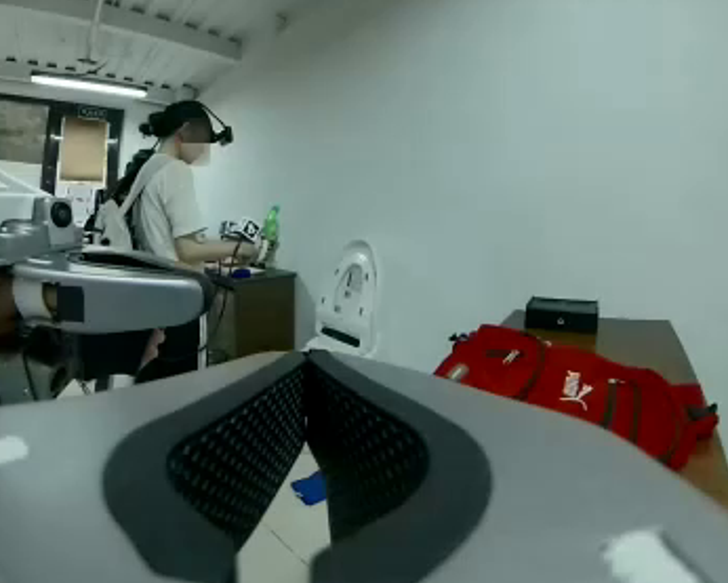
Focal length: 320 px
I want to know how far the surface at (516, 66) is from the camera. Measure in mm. 1055
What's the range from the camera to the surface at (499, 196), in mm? 1245
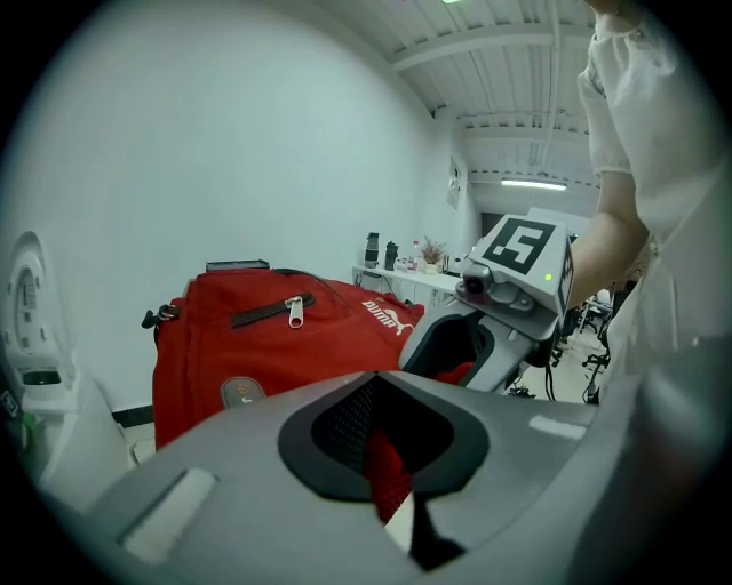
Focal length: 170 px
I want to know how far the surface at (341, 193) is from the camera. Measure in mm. 999
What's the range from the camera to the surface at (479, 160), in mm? 2541
